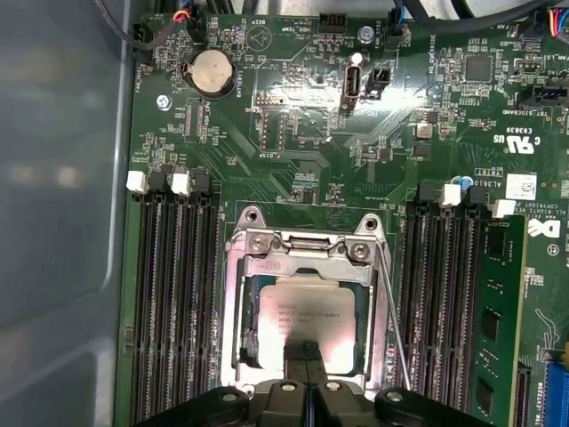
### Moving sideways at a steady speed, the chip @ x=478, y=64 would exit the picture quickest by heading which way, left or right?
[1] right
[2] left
1

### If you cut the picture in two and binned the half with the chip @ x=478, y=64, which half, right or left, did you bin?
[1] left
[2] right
2

